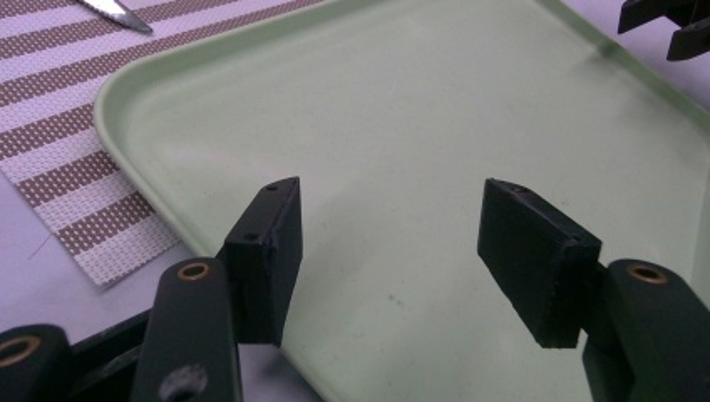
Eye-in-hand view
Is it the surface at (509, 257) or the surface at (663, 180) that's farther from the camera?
The more distant is the surface at (663, 180).

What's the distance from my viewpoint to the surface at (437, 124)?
I'd say 0.205 m.

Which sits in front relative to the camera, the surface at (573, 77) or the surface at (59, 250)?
It's the surface at (59, 250).

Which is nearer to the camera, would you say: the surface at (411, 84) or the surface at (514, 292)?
The surface at (514, 292) is nearer the lens.

